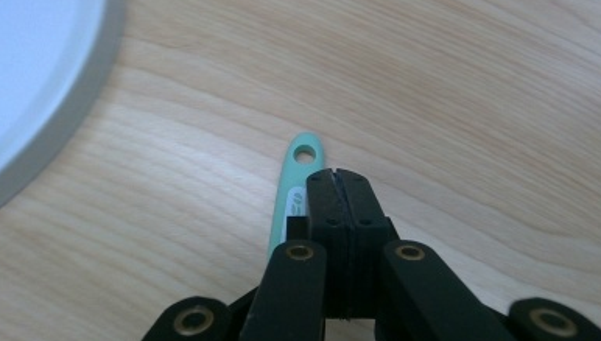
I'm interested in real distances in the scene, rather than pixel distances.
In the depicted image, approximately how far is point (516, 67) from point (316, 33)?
0.080 m

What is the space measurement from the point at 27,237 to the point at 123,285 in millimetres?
40

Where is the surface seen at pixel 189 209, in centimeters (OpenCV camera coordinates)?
(-3.9, 1.4, 11.8)

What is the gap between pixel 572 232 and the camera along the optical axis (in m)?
0.110

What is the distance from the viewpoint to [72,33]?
13.3cm

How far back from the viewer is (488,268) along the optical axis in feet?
0.354

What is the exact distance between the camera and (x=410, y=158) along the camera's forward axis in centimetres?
12.1

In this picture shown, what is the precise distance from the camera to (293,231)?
0.086 metres

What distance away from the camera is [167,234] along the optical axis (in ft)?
0.380

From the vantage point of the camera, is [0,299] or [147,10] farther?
[147,10]

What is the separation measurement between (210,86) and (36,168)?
0.229 ft

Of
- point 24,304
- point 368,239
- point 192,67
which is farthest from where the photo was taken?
point 192,67

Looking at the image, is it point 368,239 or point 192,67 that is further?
point 192,67

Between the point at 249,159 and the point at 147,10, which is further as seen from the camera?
the point at 147,10

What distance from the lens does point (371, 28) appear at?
5.53 inches

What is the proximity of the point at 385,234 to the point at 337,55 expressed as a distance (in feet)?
0.285

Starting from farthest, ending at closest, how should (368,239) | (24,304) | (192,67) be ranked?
(192,67)
(24,304)
(368,239)

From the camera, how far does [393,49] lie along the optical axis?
5.38 inches

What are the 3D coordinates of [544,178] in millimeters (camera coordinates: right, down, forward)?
(85, 3, 117)

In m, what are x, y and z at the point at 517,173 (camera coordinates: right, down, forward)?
(0.077, 0.001, 0.118)

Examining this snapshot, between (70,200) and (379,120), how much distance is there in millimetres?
115

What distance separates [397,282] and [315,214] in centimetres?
2.5

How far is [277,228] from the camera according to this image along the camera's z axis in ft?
0.334
